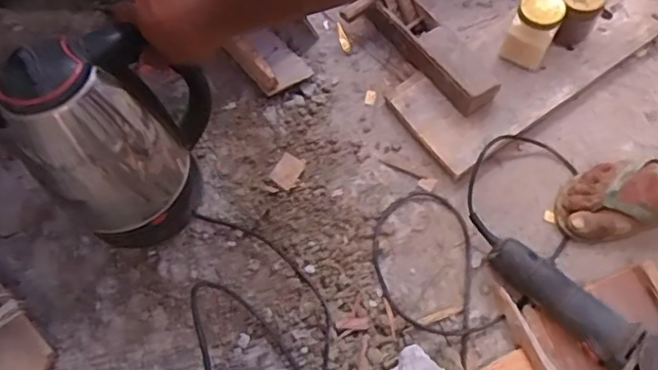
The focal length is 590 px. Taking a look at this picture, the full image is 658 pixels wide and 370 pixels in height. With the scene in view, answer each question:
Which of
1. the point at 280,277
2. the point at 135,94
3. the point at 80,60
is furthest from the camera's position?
the point at 280,277

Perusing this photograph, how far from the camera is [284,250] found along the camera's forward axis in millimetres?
792

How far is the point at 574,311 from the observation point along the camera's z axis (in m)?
0.722

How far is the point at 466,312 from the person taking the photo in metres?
0.792

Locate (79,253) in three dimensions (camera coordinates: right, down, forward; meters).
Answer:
(-0.303, 0.083, 0.725)

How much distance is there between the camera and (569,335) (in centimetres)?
76.9

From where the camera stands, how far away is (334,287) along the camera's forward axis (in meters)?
0.801

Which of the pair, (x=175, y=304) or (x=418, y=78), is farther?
(x=418, y=78)

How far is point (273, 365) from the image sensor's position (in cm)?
71.6

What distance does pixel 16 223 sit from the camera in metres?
0.747

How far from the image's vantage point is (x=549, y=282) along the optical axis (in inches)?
29.21

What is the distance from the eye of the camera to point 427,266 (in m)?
0.824

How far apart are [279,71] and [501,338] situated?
50.3cm

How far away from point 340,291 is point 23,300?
38.8 centimetres

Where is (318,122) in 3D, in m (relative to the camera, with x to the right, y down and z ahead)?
(-0.016, -0.094, 0.894)

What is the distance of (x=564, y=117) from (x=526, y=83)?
0.078m

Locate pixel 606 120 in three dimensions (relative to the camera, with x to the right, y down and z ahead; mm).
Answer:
(423, -98, 893)

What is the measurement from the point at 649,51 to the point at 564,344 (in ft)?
1.644

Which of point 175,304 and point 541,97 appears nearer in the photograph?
point 175,304

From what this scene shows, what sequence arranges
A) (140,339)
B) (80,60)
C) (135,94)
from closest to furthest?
(80,60) → (135,94) → (140,339)

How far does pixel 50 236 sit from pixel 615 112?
82.0 centimetres

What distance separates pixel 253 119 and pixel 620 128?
55.2 cm

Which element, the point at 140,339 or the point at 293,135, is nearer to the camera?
the point at 140,339
